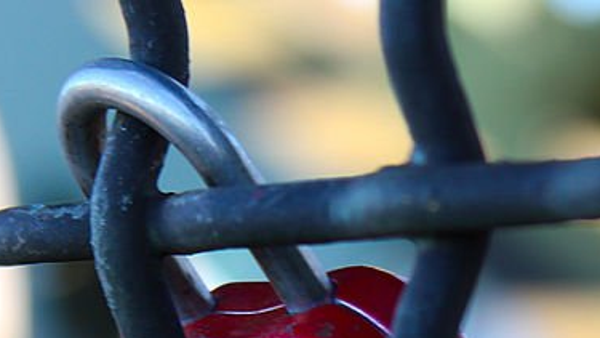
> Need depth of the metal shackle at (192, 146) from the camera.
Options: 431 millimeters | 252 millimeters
252 millimeters
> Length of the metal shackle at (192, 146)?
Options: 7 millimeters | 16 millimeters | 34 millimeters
34 millimeters
